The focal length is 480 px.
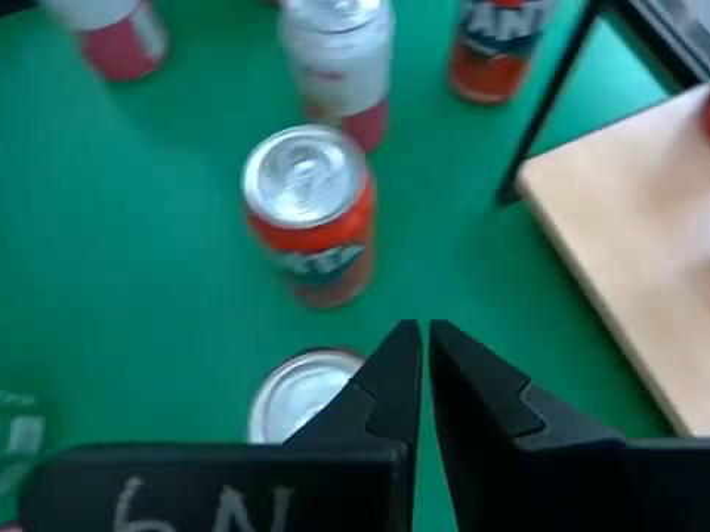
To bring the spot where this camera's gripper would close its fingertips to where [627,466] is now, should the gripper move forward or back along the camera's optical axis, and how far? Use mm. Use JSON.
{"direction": "back", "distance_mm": 74}

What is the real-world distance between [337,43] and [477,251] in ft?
0.549

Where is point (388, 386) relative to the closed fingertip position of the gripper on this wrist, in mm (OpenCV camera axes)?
(-13, 0, -36)

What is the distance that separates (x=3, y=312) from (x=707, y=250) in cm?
46.3

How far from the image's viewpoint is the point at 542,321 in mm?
323

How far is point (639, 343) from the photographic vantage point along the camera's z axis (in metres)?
0.270

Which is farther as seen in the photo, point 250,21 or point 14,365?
point 250,21

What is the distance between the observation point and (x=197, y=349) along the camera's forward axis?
324 millimetres

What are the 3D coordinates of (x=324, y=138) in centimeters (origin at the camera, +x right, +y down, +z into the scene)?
(-1.4, -6.2, 23.3)

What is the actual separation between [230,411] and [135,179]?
0.189 m

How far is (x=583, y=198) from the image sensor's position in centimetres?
30.3

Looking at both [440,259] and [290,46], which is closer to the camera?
[290,46]

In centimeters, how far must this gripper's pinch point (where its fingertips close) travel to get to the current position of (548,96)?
19.4

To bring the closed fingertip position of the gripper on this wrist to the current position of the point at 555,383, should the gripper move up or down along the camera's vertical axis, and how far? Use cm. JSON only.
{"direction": "down", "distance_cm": 5.9}

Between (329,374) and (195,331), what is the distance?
0.164 metres

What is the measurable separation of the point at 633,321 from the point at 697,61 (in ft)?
0.847

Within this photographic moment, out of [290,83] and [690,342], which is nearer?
[690,342]

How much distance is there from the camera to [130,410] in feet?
1.023

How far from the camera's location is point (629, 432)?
0.295 metres

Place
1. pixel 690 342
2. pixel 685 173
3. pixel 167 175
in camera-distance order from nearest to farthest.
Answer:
1. pixel 690 342
2. pixel 685 173
3. pixel 167 175

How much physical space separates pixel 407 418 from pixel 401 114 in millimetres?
350

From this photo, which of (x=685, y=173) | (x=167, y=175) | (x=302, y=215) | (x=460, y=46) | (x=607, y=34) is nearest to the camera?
(x=302, y=215)

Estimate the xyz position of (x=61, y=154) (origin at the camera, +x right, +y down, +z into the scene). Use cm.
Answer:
(-22.4, -8.6, 38.1)

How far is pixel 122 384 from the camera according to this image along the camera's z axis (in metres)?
0.318

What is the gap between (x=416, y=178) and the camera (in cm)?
36.3

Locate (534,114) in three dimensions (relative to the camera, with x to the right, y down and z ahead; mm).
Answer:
(100, -85, 261)

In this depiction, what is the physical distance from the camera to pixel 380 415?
0.208 ft
